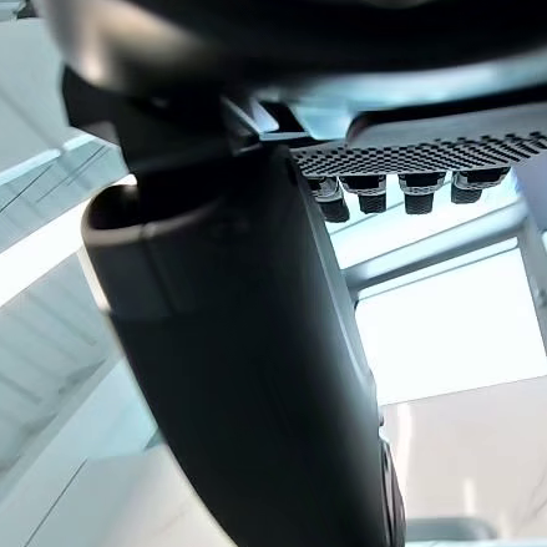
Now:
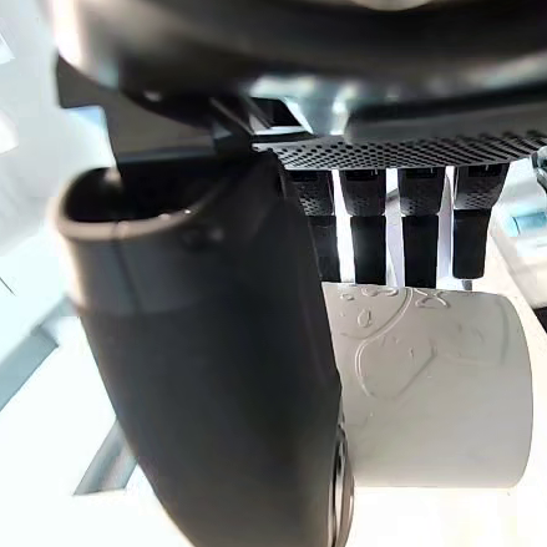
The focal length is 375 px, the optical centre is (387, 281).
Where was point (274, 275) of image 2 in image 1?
on the gripper
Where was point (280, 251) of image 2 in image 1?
on the gripper
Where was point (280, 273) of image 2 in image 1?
on the gripper
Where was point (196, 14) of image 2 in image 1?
on the gripper
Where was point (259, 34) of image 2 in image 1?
on the gripper
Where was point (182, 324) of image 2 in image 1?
on the gripper
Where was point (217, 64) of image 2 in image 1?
on the gripper
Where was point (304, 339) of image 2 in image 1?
on the gripper
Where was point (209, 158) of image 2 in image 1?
on the gripper
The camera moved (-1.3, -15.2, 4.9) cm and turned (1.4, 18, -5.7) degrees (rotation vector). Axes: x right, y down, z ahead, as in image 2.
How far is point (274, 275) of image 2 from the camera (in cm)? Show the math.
In image 1: it moves with the camera, so can't triangulate
Depth by eye ~ 5.4 cm
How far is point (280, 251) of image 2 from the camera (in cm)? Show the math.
In image 1: it moves with the camera, so can't triangulate
Depth by eye ~ 5.5 cm
